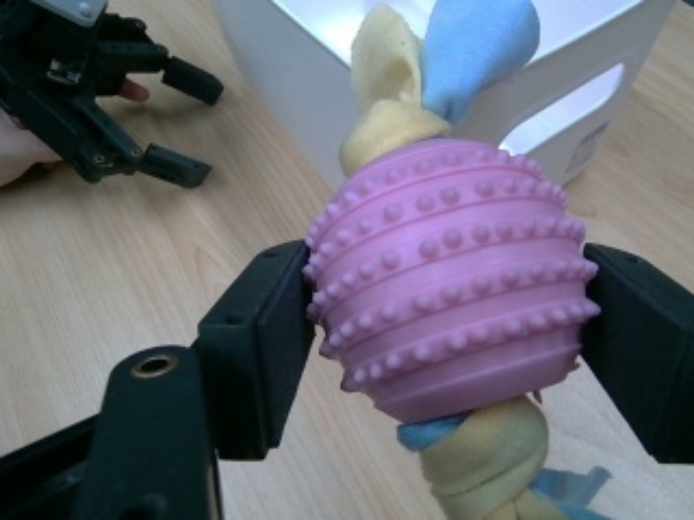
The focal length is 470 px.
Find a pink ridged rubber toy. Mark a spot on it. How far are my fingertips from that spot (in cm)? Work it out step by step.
Where the fingertips would meet: at (444, 287), depth ≈ 11.2 cm
Pink ridged rubber toy: at (447, 271), depth ≈ 7.0 cm
Ahead = object depth − fingertip depth = 7.0 − 11.2 = -4.2 cm
Right of the fingertips ≈ -0.3 cm
Down from the fingertips ≈ -0.5 cm
Straight-line distance = √(ahead² + right² + down²) = √((-4.2)² + (-0.3)² + (-0.5)²) = 4.2 cm
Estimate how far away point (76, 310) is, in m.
0.290
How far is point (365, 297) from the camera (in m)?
0.074
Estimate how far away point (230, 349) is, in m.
0.067
